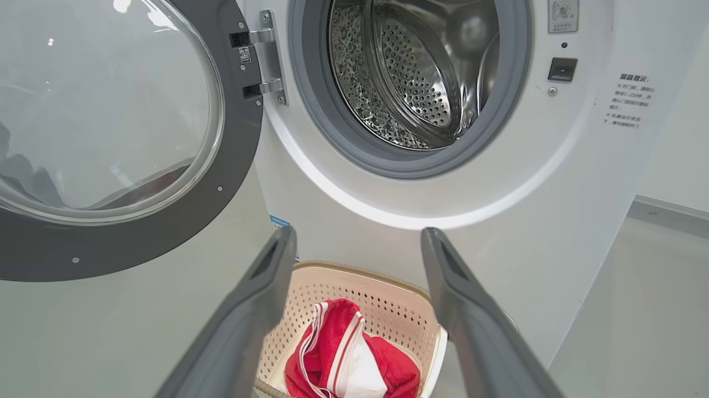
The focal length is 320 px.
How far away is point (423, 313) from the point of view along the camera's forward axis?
1.590 ft

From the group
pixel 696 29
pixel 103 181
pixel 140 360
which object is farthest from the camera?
pixel 140 360

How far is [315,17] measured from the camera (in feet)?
1.479

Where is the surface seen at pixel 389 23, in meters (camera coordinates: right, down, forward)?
(0.076, -0.384, 0.711)

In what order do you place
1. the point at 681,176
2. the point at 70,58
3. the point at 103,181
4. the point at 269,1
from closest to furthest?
the point at 70,58, the point at 103,181, the point at 269,1, the point at 681,176

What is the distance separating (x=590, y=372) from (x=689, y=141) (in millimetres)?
553

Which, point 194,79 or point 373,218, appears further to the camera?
point 373,218

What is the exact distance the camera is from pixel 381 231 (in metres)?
0.509

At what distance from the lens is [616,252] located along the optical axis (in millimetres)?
737

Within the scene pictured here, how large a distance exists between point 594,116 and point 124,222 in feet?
1.688

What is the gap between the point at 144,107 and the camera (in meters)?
0.367

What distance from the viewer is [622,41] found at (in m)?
0.255

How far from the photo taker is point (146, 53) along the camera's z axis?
1.156 feet

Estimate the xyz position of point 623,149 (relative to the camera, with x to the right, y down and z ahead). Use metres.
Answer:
(0.240, -0.045, 0.290)

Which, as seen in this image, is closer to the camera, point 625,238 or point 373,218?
point 373,218

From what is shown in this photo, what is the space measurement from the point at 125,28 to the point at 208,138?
15.1 cm

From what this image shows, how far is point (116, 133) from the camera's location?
1.159 feet

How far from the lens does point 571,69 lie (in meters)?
0.296

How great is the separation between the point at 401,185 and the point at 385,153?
0.054m

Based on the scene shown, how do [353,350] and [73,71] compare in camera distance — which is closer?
[73,71]

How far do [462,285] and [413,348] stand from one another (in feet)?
1.660

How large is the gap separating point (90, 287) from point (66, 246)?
19.16 inches

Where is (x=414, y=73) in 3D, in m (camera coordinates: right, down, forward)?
(0.135, -0.285, 0.742)
